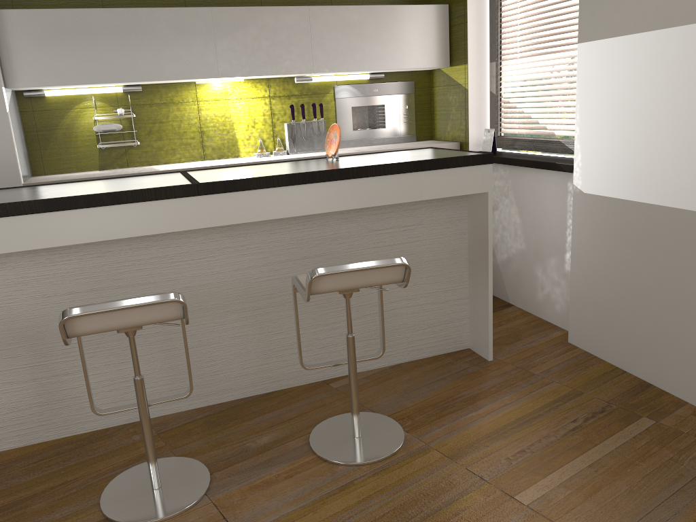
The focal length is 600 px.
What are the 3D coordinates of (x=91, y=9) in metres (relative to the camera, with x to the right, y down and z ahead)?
(-1.53, -1.50, 3.58)

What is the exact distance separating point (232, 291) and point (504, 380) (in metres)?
1.45

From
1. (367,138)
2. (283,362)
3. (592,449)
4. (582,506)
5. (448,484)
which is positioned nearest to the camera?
(582,506)

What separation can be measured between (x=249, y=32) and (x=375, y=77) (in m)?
1.09

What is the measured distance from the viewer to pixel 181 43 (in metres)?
3.80

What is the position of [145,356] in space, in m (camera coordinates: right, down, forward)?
(-0.96, 0.45, 2.87)

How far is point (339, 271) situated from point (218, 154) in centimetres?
248

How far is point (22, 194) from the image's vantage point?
2642 millimetres

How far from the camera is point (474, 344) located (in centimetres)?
345

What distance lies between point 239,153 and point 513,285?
217 cm

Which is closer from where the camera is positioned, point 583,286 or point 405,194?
point 405,194

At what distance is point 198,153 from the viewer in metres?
4.30

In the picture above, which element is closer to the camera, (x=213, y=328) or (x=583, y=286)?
(x=213, y=328)

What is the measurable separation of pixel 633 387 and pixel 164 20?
3.38m

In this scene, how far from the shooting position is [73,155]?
13.2 ft

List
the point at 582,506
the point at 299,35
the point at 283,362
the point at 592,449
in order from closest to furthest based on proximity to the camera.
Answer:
1. the point at 582,506
2. the point at 592,449
3. the point at 283,362
4. the point at 299,35

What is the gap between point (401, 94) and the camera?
471 cm

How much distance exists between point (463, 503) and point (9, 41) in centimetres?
345

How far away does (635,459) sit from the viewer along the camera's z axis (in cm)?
237

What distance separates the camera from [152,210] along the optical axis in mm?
2536

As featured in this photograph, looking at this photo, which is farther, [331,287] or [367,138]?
[367,138]

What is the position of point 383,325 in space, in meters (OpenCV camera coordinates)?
(0.16, 0.29, 2.73)

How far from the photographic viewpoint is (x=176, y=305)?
2.04 meters
